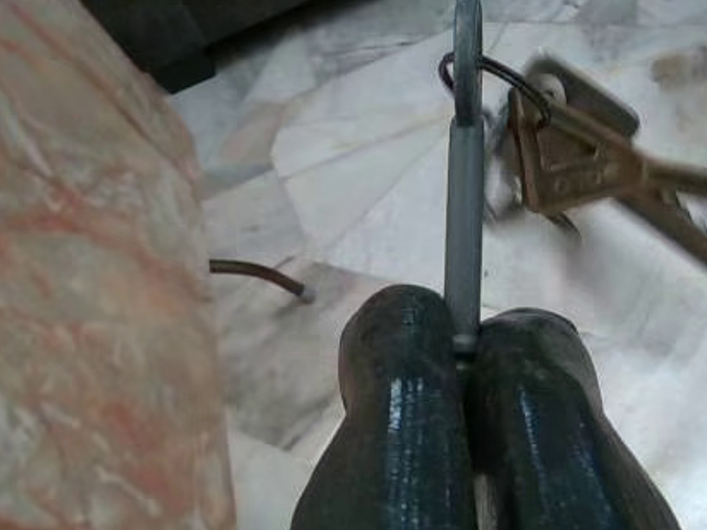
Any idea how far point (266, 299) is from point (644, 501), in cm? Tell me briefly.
110.4cm or so.
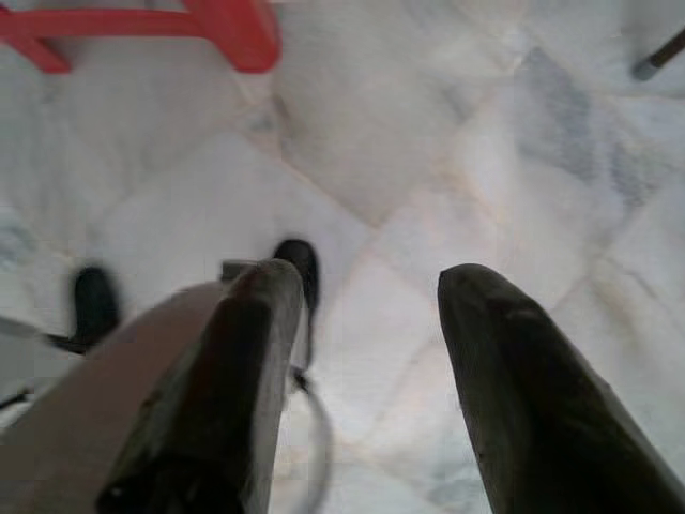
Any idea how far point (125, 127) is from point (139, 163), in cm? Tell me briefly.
5.0cm or so.
